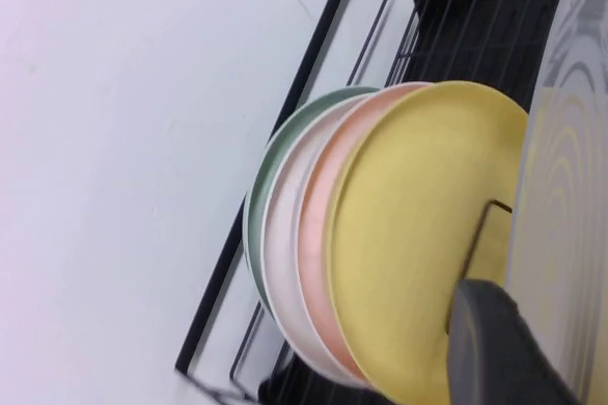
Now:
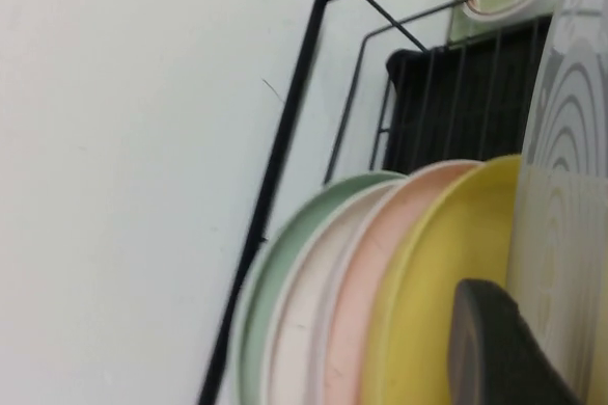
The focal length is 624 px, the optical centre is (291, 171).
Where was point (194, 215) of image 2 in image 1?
[234, 107]
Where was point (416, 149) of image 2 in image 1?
[424, 73]
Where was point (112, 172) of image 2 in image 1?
[174, 66]
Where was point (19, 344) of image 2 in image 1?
[99, 183]
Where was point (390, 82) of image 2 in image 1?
[415, 13]
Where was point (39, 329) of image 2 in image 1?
[114, 175]
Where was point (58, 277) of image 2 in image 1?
[129, 140]
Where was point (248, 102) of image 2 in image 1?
[287, 20]
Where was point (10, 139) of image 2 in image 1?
[102, 33]
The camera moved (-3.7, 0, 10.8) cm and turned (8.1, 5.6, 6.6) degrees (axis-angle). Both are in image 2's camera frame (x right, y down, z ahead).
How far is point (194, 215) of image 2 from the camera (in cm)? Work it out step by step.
In image 1: (234, 107)
Lens distortion: small
Corrected for the turn = (234, 107) rotated by (-8.1, -5.6, -6.6) degrees = (170, 206)
Disparity in x = 170 - 194 = -24 px
Pixels from centre = 170 - 291 = -121 px
Depth = (focal length × move right - pixels from centre × move ahead) / disparity = (624 × (-3.7) - (-121) × 10.8) / (-24) = (-2308.8 - (-1306.8)) / (-24) = -1002 / (-24) = 41.8 cm
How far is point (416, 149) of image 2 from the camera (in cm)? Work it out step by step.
In image 1: (424, 73)
Lens distortion: small
Corrected for the turn = (424, 73) rotated by (-8.1, -5.6, -6.6) degrees = (353, 152)
Disparity in x = 353 - 416 = -63 px
Pixels from centre = 353 - 291 = 62 px
Depth = (focal length × move right - pixels from centre × move ahead) / disparity = (624 × (-3.7) - 62 × 10.8) / (-63) = (-2308.8 - 669.6) / (-63) = -2978.4 / (-63) = 47.3 cm
